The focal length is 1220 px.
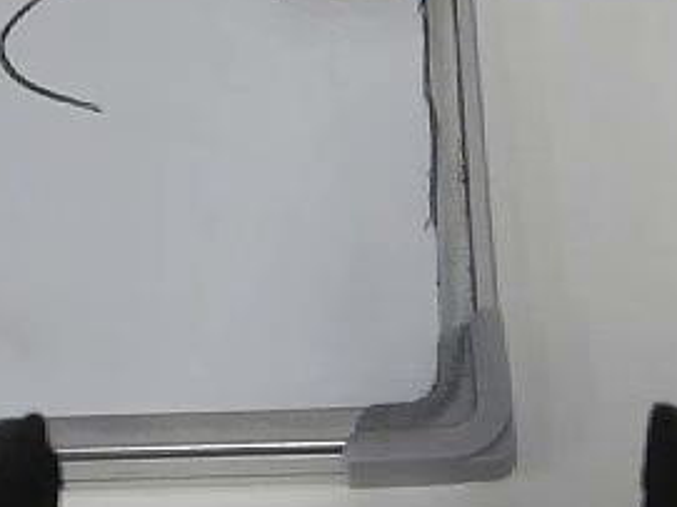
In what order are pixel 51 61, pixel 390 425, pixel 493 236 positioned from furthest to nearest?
1. pixel 51 61
2. pixel 493 236
3. pixel 390 425

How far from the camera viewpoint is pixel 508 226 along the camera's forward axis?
372 mm

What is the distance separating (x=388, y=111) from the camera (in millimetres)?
400

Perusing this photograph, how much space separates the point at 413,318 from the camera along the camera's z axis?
0.354 meters

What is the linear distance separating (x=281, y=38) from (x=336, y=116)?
41 mm

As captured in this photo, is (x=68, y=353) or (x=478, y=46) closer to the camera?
(x=68, y=353)

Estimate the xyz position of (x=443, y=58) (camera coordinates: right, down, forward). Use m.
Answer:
(0.035, -0.065, 0.404)

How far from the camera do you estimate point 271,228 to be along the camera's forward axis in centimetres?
37.5

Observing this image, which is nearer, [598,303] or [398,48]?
[598,303]

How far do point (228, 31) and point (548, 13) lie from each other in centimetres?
11.1

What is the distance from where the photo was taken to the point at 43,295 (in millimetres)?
367

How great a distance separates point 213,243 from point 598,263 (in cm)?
11.6

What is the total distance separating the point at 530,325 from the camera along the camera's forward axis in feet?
1.152

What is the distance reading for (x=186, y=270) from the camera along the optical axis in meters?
0.368

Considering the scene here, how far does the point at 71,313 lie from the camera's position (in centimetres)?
36.3

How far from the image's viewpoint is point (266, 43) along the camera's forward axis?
421 millimetres

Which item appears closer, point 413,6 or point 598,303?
point 598,303

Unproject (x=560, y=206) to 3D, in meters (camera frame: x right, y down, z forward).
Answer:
(0.068, -0.015, 0.375)

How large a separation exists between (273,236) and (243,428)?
0.068 metres

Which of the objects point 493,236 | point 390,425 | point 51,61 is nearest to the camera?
point 390,425

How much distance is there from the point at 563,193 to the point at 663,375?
6.8 centimetres

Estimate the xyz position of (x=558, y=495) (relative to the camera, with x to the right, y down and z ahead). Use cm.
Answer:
(5.8, 6.3, 32.1)

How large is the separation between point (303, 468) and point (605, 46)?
183 millimetres
